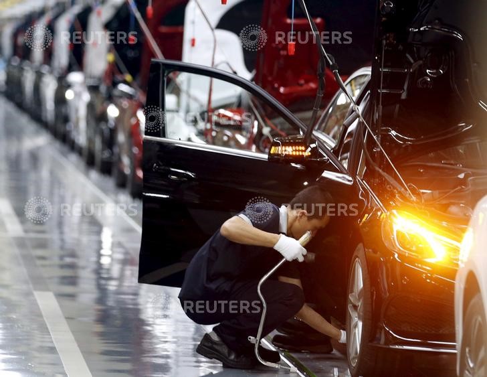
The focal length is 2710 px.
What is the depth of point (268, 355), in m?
15.703
